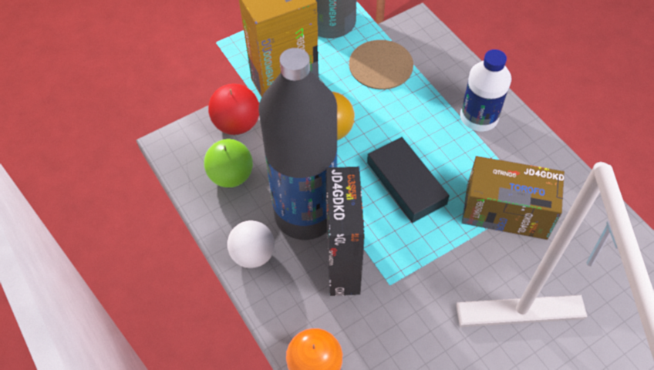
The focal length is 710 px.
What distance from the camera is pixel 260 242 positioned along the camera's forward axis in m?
0.90

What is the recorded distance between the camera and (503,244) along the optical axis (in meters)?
0.95

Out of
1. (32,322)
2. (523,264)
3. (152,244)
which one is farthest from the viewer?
(152,244)

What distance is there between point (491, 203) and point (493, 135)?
0.18m

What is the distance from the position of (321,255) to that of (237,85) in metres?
0.28

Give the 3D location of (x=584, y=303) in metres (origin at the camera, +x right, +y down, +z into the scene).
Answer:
(0.332, 0.152, 0.907)

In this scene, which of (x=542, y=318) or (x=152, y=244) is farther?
(x=152, y=244)

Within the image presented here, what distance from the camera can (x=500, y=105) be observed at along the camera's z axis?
1015 millimetres

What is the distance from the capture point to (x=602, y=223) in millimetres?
970

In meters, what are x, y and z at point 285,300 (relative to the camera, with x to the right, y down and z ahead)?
(-0.053, 0.149, 0.914)

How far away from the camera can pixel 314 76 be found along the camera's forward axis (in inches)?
29.54

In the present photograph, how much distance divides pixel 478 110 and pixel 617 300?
0.32m

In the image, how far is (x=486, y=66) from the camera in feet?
3.16

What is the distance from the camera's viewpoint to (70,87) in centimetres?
231.2

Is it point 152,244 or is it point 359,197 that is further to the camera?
point 152,244

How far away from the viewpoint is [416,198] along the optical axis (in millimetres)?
962

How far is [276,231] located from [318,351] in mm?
209
